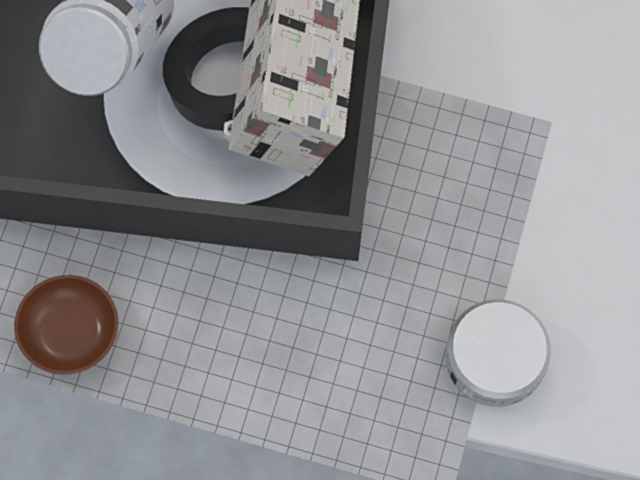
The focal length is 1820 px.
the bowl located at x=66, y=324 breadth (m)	0.08
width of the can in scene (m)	0.08
